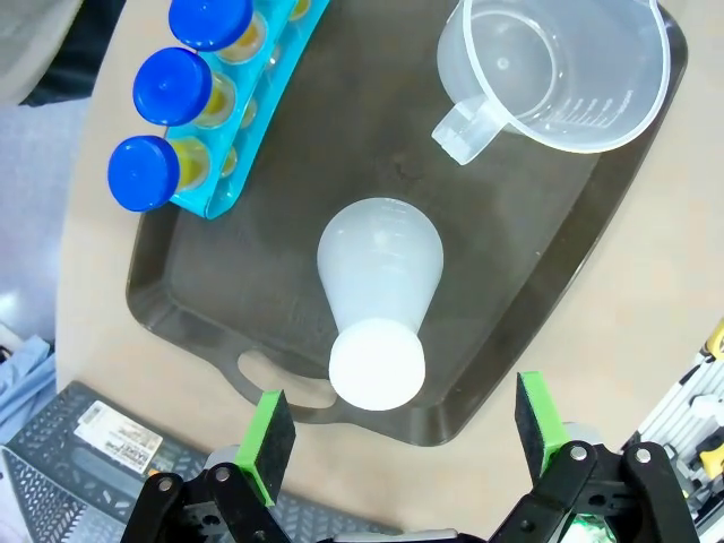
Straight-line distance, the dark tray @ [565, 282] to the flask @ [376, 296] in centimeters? Approximately 15.7 centimetres.
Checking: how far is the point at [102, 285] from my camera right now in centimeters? The depth is 31.3 centimetres.
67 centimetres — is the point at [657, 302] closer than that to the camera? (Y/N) Y.
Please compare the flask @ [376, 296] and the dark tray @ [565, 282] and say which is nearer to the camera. The flask is nearer the lens.
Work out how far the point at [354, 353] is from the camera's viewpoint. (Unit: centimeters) Roughly 15.6 centimetres.
